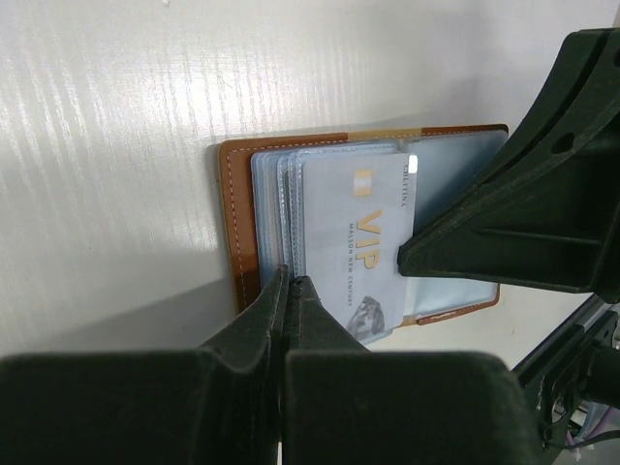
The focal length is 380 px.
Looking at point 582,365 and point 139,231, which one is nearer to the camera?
point 139,231

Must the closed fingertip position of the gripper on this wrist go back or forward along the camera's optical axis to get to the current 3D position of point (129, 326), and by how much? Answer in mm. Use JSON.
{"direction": "back", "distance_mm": 22}

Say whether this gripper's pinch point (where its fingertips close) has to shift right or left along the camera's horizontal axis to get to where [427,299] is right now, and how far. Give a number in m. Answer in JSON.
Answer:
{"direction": "right", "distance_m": 0.066}

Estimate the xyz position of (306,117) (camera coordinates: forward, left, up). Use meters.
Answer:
(0.160, 0.003, 0.051)

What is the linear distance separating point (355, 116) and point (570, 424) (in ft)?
1.509

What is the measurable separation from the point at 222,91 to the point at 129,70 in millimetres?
31

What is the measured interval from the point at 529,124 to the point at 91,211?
0.174 m

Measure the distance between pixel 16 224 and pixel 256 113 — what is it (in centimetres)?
8.6

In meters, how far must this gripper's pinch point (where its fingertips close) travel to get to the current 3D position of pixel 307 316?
0.051

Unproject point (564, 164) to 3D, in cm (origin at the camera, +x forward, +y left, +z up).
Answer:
(14.7, -9.9, 2.9)

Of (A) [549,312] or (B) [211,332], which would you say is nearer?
(B) [211,332]

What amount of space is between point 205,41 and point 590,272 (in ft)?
0.576

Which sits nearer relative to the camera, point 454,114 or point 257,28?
point 257,28

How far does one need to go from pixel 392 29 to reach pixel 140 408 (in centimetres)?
20.1

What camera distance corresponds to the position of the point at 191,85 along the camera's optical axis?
0.130 m

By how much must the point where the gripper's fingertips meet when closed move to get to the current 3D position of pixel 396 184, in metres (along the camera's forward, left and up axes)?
(0.016, -0.043, 0.042)

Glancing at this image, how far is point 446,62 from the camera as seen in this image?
214mm

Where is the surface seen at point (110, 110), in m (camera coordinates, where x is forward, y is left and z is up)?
(0.116, 0.062, 0.039)

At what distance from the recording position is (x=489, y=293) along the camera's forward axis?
218 mm

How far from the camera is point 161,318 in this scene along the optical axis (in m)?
0.133

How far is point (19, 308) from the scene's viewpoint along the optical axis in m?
0.108

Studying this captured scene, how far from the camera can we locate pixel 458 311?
0.214 metres

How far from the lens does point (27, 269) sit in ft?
0.354

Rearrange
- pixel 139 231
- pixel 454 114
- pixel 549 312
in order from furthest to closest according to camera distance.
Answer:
pixel 549 312, pixel 454 114, pixel 139 231

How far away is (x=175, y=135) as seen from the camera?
0.422 ft

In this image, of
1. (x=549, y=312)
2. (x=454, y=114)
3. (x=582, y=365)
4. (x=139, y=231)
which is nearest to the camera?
(x=139, y=231)

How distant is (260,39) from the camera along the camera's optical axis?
0.143 m
